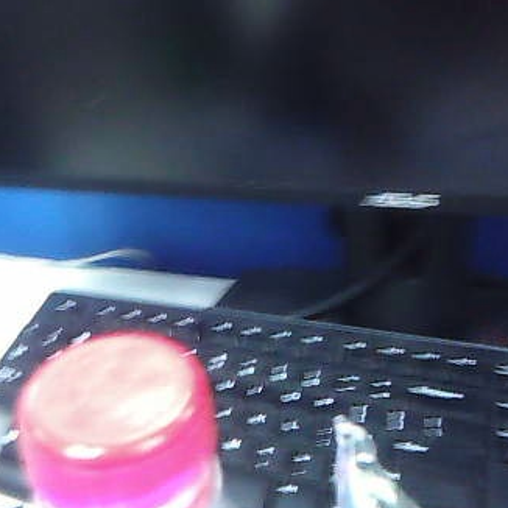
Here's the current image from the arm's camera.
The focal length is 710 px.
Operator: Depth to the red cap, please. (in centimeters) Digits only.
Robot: 12.2
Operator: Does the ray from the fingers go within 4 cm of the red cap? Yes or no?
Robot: Yes
